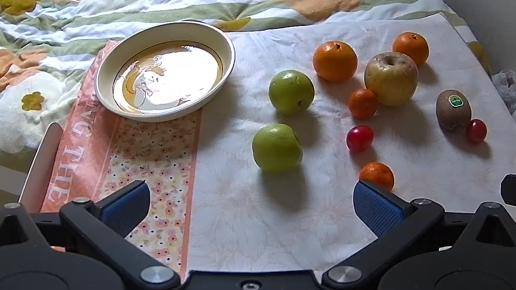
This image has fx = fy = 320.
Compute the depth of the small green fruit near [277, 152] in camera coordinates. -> around 12.2 in
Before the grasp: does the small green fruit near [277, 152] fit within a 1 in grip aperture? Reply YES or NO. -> NO
